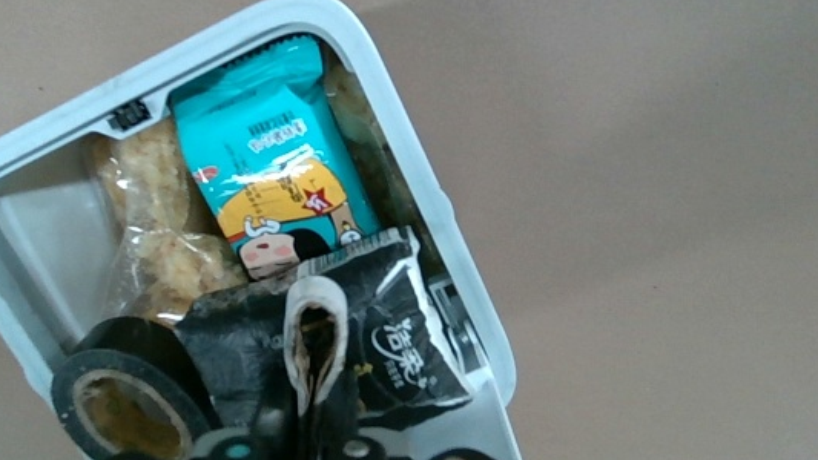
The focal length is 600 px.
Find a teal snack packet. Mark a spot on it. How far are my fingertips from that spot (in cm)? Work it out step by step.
Where the fingertips would meet: pixel (311, 402), depth ≈ 16.4 cm
Teal snack packet: pixel (263, 146), depth ≈ 18.3 cm
Ahead = object depth - fingertip depth = 18.3 - 16.4 = 1.9 cm
Right of the fingertips ≈ -1.6 cm
Down from the fingertips ≈ -7.2 cm
Total distance = sqrt(ahead^2 + right^2 + down^2) = sqrt(1.9^2 + (-1.6)^2 + (-7.2)^2) = 7.6 cm
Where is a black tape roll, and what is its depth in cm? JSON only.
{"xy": [126, 391], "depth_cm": 18.8}
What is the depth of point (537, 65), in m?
0.28
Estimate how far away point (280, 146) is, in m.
0.18
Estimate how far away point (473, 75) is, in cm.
28.4
